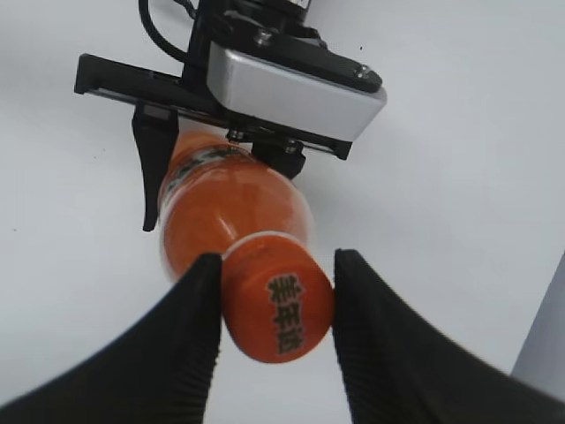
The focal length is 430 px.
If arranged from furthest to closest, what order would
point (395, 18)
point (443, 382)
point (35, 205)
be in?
1. point (395, 18)
2. point (35, 205)
3. point (443, 382)

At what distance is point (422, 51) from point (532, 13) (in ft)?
0.376

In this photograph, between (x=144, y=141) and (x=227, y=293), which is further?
(x=144, y=141)

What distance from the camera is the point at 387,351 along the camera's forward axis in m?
0.074

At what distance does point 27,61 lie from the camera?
0.293m

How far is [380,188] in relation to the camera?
0.386m

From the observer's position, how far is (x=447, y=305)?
43.1 cm

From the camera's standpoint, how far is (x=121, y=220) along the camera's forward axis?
33.1 cm

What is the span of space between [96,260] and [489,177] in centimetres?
35.4

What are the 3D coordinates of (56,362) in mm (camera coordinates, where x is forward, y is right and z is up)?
(339, -176, -129)

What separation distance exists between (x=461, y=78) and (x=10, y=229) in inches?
15.01

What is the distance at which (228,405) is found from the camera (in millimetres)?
387

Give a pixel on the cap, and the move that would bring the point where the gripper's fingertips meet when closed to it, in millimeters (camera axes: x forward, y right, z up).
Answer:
(278,313), offset (-9, 0, -5)

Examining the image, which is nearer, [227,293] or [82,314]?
[227,293]

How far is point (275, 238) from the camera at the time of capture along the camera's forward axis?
4.83 inches

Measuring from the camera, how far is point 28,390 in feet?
1.107

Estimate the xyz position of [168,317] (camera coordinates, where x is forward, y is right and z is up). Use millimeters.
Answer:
(86, -23, -24)
